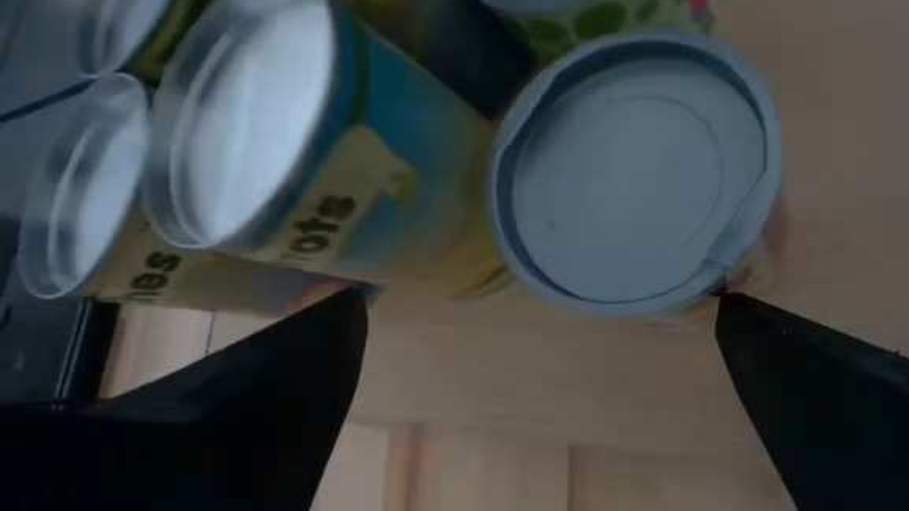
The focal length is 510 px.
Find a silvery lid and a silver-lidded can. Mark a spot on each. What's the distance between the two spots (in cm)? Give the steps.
Silvery lid: at (85, 180), depth ~ 14.7 cm
Silver-lidded can: at (92, 251), depth ~ 13.4 cm
Gap in the image plane ~ 2.4 cm
Depth gap = 14.7 - 13.4 = 1.3 cm
Straight-line distance = sqrt(gap in the image plane**2 + depth gap**2) = sqrt(2.4**2 + 1.3**2) = 2.7 cm
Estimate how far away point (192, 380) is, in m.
0.065
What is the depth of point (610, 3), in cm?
12.8
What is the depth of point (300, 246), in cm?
11.7
